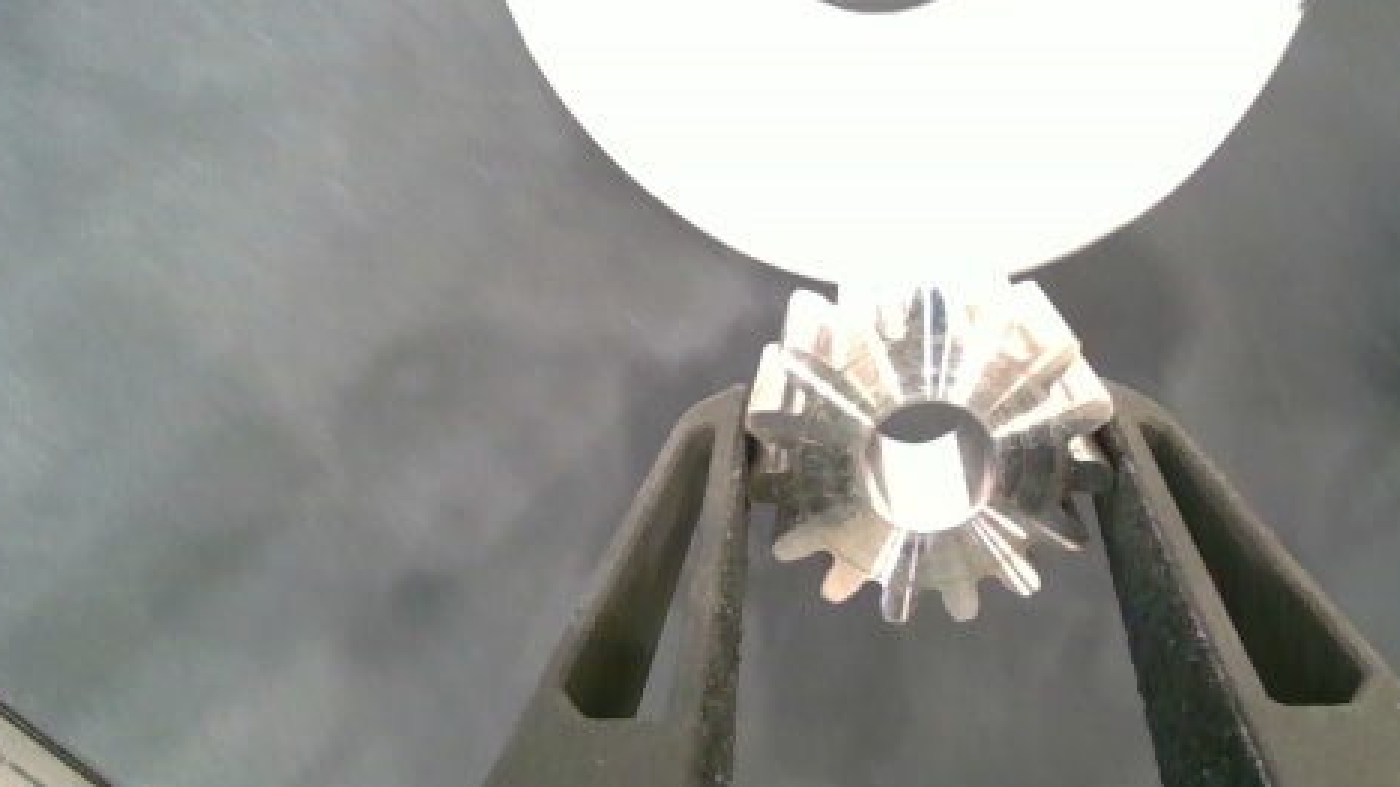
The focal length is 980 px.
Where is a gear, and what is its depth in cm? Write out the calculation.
Pixel: (913, 456)
Edges: (923, 289), (935, 588)
Apparent size = √((935 - 923)² + (588 - 289)²) = 299 px
Physical size ≈ 3.5 cm
Distance = focal length × physical size / apparent size = 980 × 3.5 / 299 = 11.5 cm
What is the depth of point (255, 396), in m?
0.204
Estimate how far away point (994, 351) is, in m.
0.103
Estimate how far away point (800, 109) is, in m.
0.169
